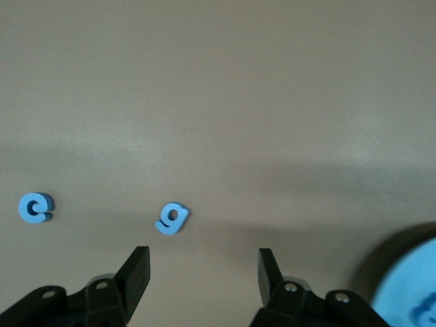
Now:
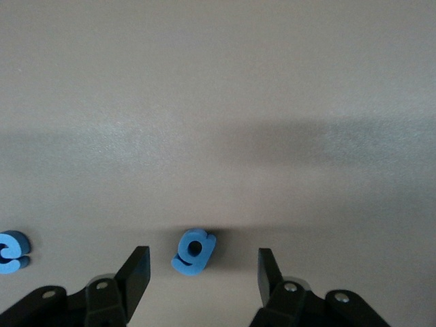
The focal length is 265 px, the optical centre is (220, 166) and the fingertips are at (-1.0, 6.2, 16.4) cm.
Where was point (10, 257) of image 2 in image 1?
[38, 211]
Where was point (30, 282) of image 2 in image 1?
[50, 232]
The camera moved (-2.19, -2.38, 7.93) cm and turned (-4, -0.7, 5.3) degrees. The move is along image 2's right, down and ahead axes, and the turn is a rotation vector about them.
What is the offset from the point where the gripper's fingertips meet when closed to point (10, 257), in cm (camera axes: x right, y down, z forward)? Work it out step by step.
Match in image 1: (38, 211)
Lens distortion: small
Corrected for the turn = (38, 211) rotated by (4, 0.7, -5.3) degrees = (49, 208)
Parallax in y = 208 − 257 = -49 px
Pixels from centre = 208 − 166 = 42 px
Depth = (focal length × move down − pixels from centre × move ahead) ÷ parallax = (265 × (-2.38) − 42 × 7.93) ÷ (-49) = (-630.7 − 333.06) ÷ (-49) = -963.76 ÷ (-49) = 19.7 cm
Right of the camera ≈ -15.8 cm
Down from the camera ≈ 6.9 cm
Offset = (right, down, depth) − fingertips = (-15.8, 6.9, 19.7) − (-1.0, 6.2, 16.4) = (-14.8, 0.7, 3.3) cm
Would closing now pinch that exact spot? no
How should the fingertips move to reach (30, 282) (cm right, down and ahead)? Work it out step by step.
Match in image 1: (50, 232)
Lens distortion: small
Corrected for the turn = (50, 232) rotated by (4, 0.7, -5.3) degrees = (63, 227)
Parallax in y = 227 − 282 = -55 px
Pixels from centre = 227 − 166 = 61 px
Depth = (focal length × move down − pixels from centre × move ahead) ÷ parallax = (265 × (-2.38) − 61 × 7.93) ÷ (-55) = (-630.7 − 483.73) ÷ (-55) = -1114.43 ÷ (-55) = 20.3 cm
Right of the camera = (x − centre x) × depth ÷ focal length = (30 − 220) × 20.3 ÷ 265 = -14.6 cm
Down from the camera = (y − centre y) × depth ÷ focal length = (282 − 166) × 20.3 ÷ 265 = 8.9 cm
Offset = (right, down, depth) − fingertips = (-14.6, 8.9, 20.3) − (-1.0, 6.2, 16.4) = (-13.6, 2.7, 3.9) cm
Would closing now pinch that exact spot? no
